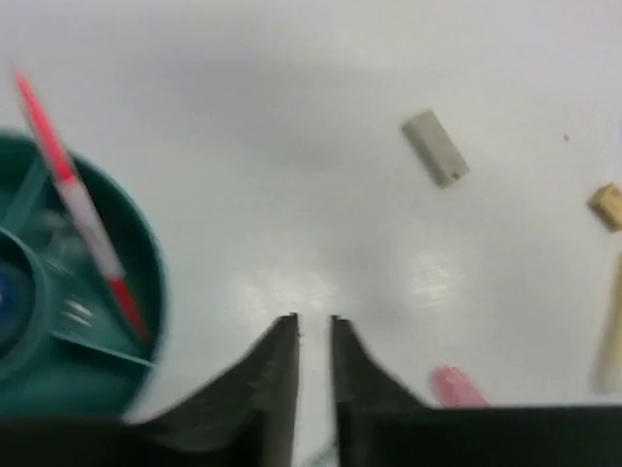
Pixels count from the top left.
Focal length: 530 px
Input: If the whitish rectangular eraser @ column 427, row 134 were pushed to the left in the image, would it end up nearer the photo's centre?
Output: yes
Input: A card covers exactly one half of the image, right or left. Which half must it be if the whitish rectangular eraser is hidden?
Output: right
